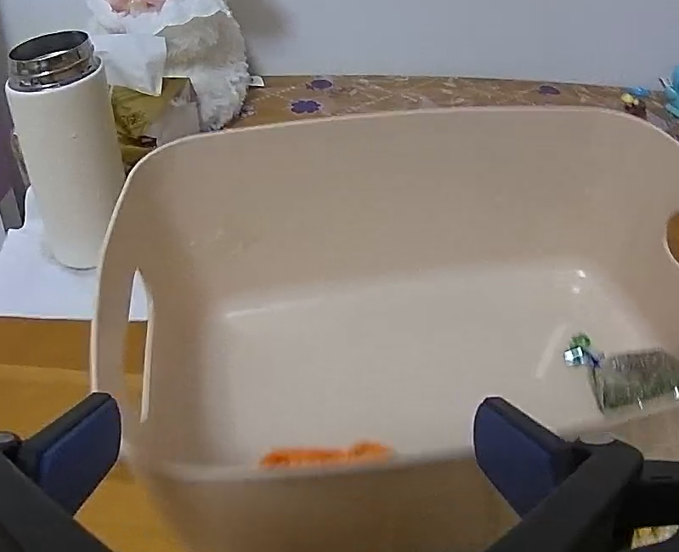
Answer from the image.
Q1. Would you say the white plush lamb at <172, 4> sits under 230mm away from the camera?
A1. No

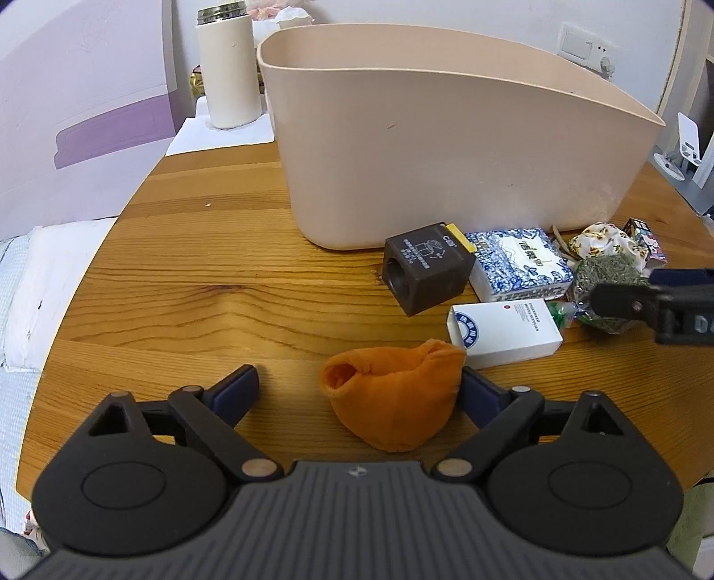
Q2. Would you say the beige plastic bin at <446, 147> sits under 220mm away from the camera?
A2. Yes

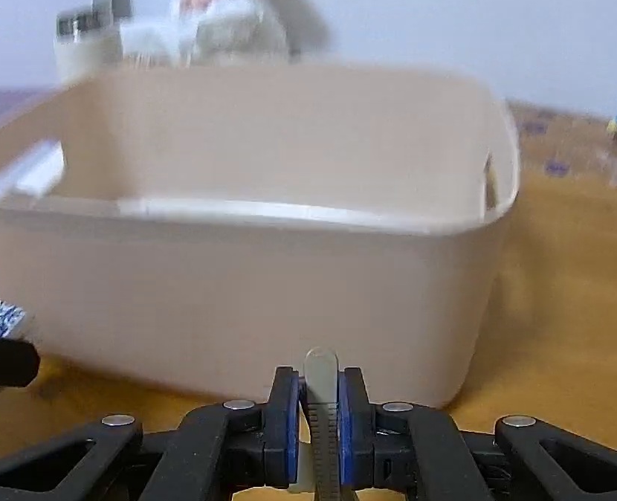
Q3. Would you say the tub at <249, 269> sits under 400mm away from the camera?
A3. Yes

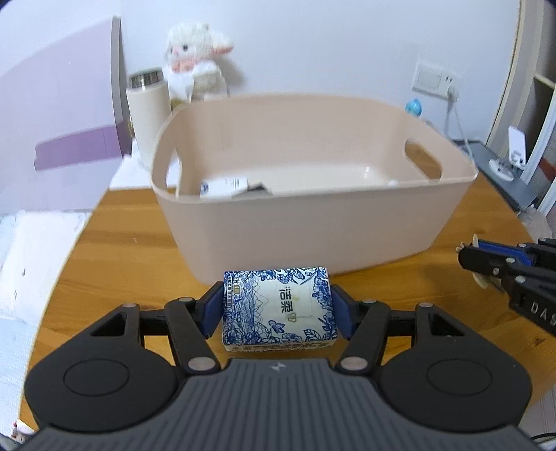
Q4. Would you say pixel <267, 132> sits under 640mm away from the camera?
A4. Yes

